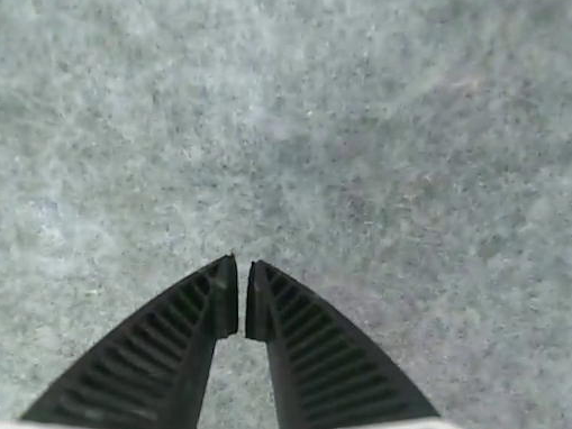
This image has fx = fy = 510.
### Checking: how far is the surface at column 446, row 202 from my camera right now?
14.2 cm

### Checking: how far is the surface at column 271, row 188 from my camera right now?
13.9 cm

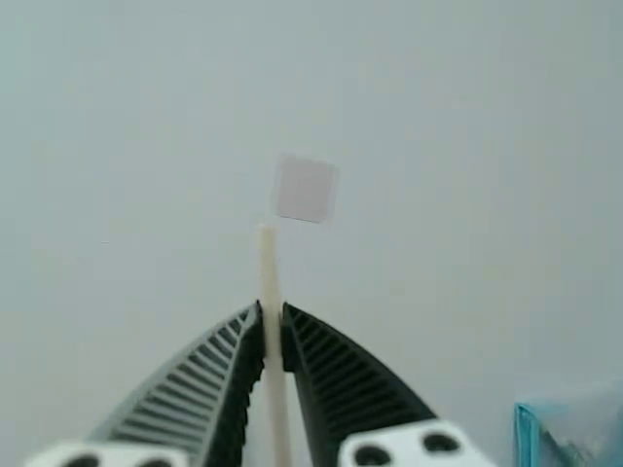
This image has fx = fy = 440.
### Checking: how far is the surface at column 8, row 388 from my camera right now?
37.3 cm

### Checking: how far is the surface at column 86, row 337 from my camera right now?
38.2 cm

